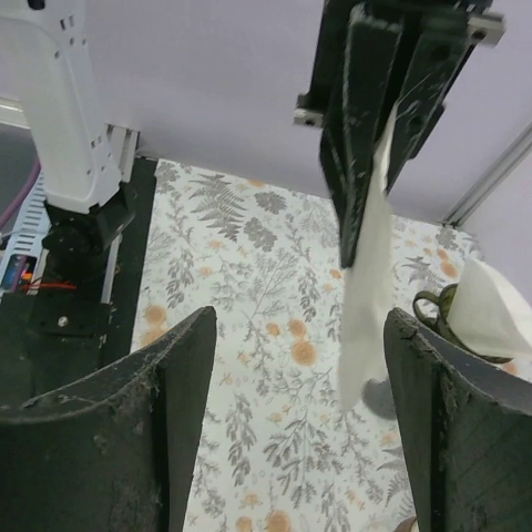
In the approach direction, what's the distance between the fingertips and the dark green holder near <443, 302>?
20.7 cm

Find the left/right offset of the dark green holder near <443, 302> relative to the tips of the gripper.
right: 16.7 cm

